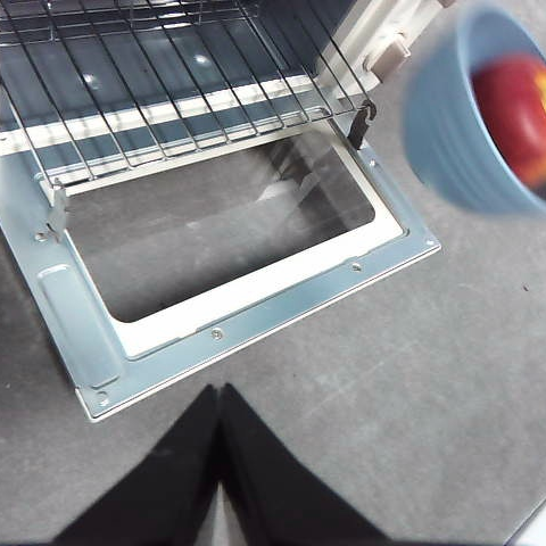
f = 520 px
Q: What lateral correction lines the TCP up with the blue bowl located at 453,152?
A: right by 12.2 cm
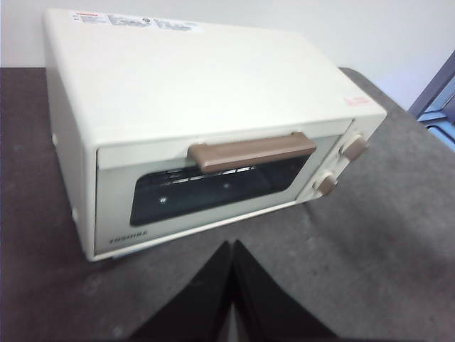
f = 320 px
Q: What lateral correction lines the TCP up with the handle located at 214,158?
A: left by 1.7 cm
